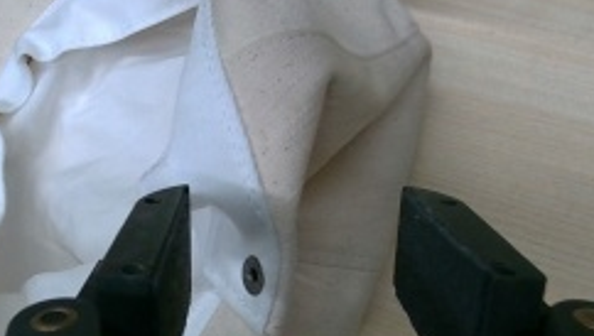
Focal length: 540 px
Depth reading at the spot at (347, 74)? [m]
Looks like 0.113 metres.
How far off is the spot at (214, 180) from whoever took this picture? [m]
Approximately 0.099 metres.
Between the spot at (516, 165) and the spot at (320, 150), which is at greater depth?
Probably the spot at (516, 165).
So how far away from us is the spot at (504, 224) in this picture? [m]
0.182 metres, roughly.
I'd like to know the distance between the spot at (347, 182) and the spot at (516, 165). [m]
Around 0.065 metres.
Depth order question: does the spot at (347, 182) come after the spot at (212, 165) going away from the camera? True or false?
true
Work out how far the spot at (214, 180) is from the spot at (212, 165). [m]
About 0.003 metres, straight-line.
